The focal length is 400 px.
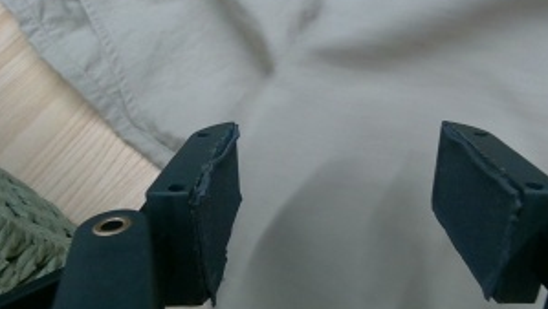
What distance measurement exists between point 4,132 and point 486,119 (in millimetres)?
252

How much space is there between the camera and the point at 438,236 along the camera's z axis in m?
0.152

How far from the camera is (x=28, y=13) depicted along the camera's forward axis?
0.285 meters

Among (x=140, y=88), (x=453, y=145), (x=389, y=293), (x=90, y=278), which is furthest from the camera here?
(x=140, y=88)

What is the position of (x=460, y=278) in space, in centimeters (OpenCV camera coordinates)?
(7.0, 4.6, 14.1)

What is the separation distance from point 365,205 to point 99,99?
15.8cm

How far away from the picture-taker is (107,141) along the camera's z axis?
8.41 inches

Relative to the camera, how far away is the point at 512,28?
0.190 metres

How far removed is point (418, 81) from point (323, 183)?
71 mm

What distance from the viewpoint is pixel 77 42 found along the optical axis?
25.9 centimetres

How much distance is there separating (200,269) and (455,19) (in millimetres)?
183

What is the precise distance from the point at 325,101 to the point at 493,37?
0.091 metres

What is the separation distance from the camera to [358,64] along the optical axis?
200 mm

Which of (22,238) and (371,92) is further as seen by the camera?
(371,92)

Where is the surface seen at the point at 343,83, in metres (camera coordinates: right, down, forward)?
(0.035, -0.036, 0.197)

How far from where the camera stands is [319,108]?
0.192 m

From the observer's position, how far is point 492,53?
7.39 inches

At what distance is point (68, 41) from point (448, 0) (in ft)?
0.741

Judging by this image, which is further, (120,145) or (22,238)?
(120,145)

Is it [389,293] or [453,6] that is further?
[453,6]

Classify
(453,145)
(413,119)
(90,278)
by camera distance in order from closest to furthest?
1. (90,278)
2. (453,145)
3. (413,119)

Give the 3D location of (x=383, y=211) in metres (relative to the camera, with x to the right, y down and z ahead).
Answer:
(0.046, 0.024, 0.162)

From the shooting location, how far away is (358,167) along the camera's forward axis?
0.173m
